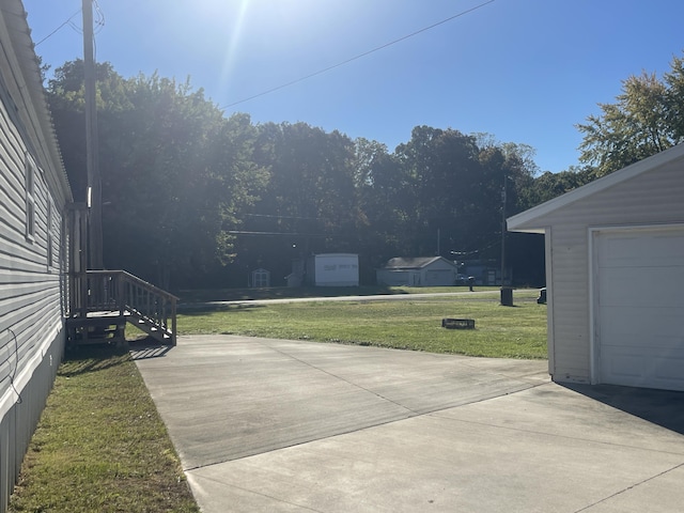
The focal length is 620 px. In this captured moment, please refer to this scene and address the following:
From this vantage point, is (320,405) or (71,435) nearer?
(71,435)

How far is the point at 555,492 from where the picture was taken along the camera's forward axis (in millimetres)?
4676

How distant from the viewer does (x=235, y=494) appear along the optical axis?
182 inches

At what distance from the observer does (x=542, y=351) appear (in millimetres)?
12656

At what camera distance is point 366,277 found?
226 feet

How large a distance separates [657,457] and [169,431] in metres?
4.65

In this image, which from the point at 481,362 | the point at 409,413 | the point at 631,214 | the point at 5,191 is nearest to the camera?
the point at 5,191

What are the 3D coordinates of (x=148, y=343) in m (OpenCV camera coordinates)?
(-4.33, 1.95, 13.84)

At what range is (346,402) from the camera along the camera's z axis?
25.4 ft

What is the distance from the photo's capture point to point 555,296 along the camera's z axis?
9.23 m

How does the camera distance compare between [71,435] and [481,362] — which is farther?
[481,362]

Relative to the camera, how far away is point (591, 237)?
8.90 meters

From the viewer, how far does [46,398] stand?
25.0 feet

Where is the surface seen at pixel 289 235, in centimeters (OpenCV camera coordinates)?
(-537, -211, 6284)

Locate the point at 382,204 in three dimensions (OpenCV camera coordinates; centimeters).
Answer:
(508, -657, 7844)

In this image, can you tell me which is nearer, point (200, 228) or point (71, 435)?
point (71, 435)

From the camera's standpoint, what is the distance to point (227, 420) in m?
6.83

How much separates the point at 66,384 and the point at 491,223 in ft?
243

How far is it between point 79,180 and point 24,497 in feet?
101

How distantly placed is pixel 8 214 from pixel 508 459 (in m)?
4.70

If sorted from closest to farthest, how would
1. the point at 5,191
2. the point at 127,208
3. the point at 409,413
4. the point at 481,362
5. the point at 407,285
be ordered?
1. the point at 5,191
2. the point at 409,413
3. the point at 481,362
4. the point at 127,208
5. the point at 407,285

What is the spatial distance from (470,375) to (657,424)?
3.27 meters

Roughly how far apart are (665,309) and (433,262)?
2437 inches
